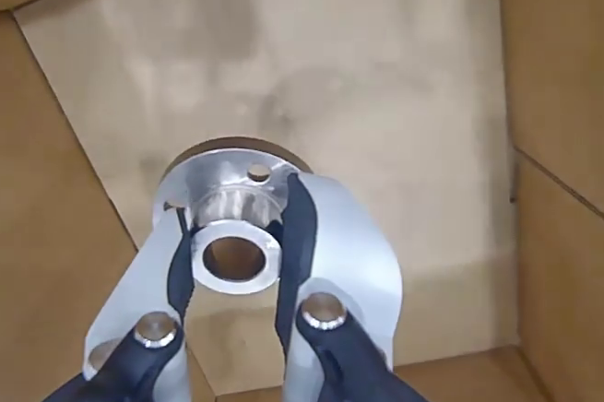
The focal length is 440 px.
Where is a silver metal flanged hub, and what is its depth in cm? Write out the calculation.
Pixel: (230, 187)
Edges: (203, 284), (243, 138)
Span in the image = sqrt((243 - 203)**2 + (284 - 138)**2) = 151 px
Physical span ~ 4.4 cm
Distance from the camera = focal length * physical span / span in the image = 440 * 4.4 / 151 = 12.8 cm
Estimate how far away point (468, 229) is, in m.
0.248
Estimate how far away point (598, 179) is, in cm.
15.8
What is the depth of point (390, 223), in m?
0.250
